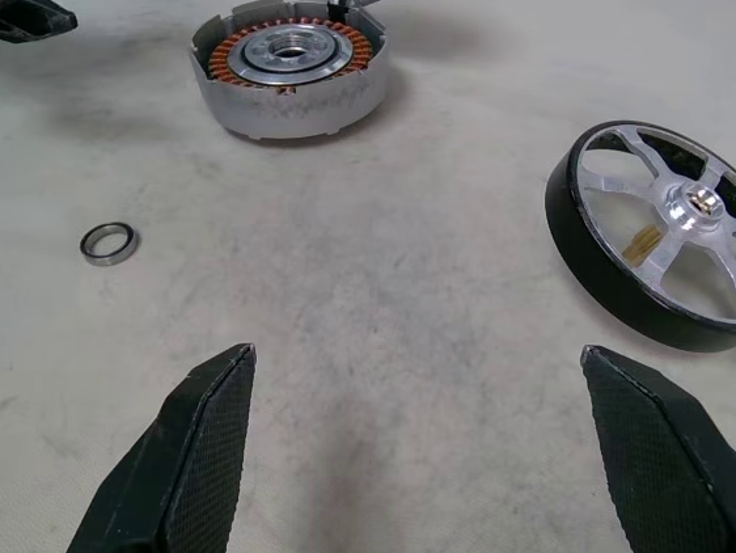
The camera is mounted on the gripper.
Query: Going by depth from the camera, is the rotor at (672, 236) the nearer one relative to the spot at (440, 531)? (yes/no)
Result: No
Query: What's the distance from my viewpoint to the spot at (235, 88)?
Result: 7.7 in
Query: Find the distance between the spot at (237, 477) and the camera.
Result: 3.6 in
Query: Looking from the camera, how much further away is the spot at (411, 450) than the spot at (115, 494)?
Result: 2.4 in
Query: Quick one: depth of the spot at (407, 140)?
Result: 8.2 in
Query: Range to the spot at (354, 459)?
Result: 4.9 in
